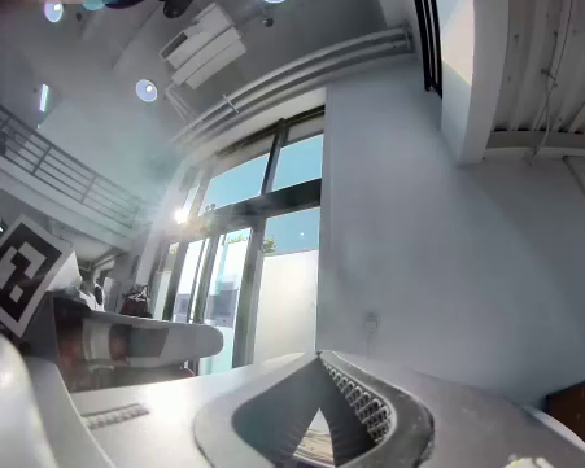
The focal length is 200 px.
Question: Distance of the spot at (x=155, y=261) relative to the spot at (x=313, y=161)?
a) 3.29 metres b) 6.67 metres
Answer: a

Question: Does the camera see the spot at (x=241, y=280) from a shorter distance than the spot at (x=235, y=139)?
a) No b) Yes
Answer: b

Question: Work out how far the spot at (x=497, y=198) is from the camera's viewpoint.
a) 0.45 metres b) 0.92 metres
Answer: b

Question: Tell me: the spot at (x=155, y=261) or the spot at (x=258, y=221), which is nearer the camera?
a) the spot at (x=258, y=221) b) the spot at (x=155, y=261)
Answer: a

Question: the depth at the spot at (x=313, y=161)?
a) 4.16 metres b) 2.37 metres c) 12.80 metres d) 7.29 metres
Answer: b

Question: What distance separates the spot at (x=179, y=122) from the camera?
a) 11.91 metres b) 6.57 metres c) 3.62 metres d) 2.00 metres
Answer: c

